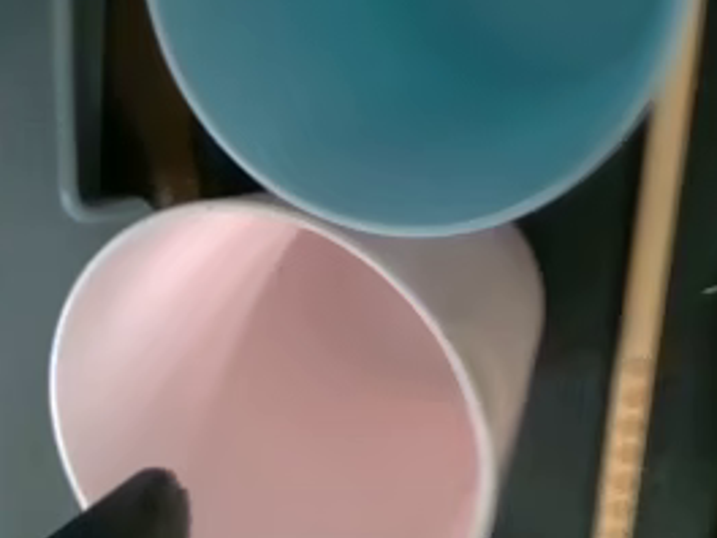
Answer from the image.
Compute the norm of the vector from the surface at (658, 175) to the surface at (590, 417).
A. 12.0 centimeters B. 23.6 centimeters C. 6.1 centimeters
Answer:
C
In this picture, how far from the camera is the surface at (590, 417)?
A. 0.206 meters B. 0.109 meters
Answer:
A
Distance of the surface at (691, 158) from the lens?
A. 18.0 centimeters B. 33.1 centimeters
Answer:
A
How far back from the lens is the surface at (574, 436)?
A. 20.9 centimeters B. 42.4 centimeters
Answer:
A
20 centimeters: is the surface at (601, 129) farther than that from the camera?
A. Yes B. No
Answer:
B
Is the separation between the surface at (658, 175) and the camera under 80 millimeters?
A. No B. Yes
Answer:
A
